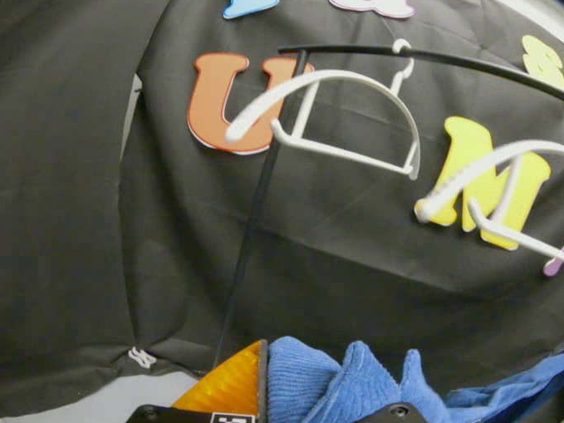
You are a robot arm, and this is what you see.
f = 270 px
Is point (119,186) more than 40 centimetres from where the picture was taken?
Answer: yep
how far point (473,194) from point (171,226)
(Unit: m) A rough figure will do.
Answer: ~0.73 metres
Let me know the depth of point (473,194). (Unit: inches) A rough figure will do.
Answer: Approximately 18 inches.
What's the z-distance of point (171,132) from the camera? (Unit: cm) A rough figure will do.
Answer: That's 57 centimetres.
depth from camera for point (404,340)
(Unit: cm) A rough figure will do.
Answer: Point (404,340) sits about 58 centimetres away.
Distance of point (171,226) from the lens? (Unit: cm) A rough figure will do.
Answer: That's 65 centimetres.
